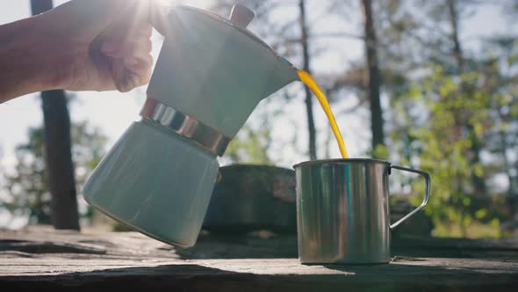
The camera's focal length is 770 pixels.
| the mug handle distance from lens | 67.7 centimetres |
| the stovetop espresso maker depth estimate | 60.9 centimetres |
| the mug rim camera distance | 62.0 centimetres |
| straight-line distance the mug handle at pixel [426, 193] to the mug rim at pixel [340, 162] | 10.4 centimetres |
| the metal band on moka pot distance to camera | 60.9 centimetres |
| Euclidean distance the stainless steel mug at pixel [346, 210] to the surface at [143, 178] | 16.3 centimetres |
